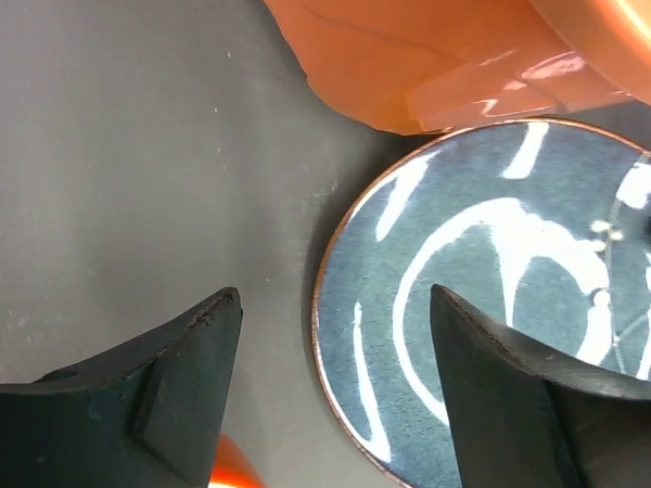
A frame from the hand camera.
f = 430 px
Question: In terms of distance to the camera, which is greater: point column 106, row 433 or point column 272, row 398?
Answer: That would be point column 272, row 398.

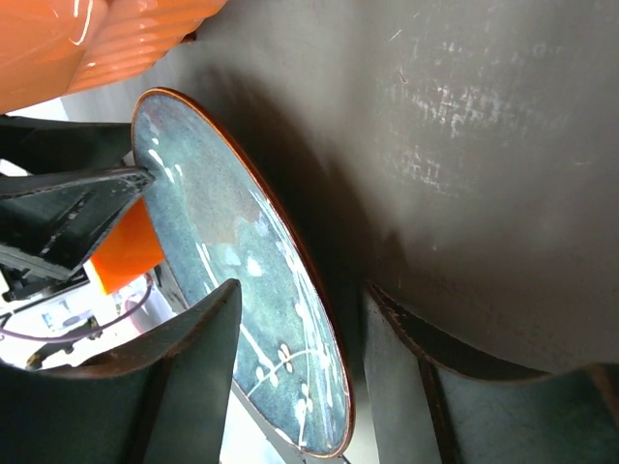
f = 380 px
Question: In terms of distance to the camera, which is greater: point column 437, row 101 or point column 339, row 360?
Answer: That would be point column 339, row 360.

